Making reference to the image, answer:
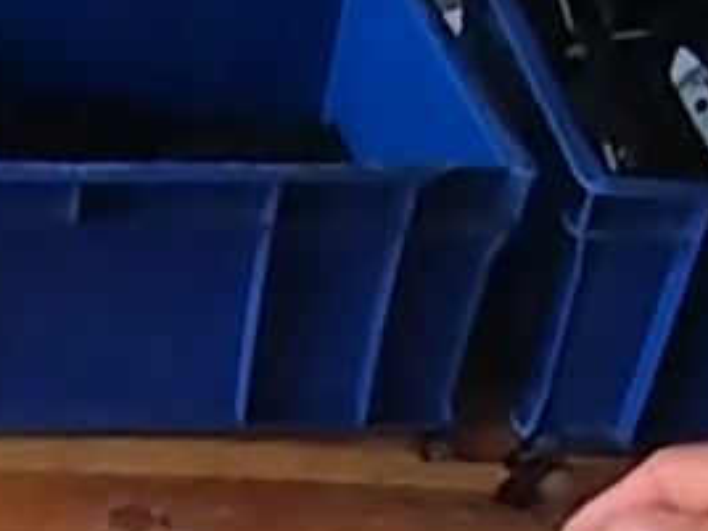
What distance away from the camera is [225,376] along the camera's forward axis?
583mm

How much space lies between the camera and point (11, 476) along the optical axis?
56.1cm

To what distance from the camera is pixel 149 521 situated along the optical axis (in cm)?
55.2

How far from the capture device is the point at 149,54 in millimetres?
729

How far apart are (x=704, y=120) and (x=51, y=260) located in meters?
0.244

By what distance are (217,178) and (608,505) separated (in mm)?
172

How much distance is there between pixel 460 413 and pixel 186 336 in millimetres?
123

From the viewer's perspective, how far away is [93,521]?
1.793 feet

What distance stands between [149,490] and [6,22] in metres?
0.263

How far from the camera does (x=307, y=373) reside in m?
0.592

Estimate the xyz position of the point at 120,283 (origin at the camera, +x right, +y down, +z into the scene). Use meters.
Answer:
(-0.086, 0.007, 0.545)

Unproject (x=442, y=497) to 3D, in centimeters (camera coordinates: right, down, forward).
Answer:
(3.4, 9.1, 59.4)

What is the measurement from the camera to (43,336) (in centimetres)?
55.3

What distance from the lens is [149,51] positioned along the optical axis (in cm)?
72.9

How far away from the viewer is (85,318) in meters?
0.553

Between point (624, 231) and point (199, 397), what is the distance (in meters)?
0.171

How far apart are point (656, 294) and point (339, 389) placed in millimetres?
124

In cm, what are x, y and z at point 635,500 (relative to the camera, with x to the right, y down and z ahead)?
(8.1, 7.0, 45.8)
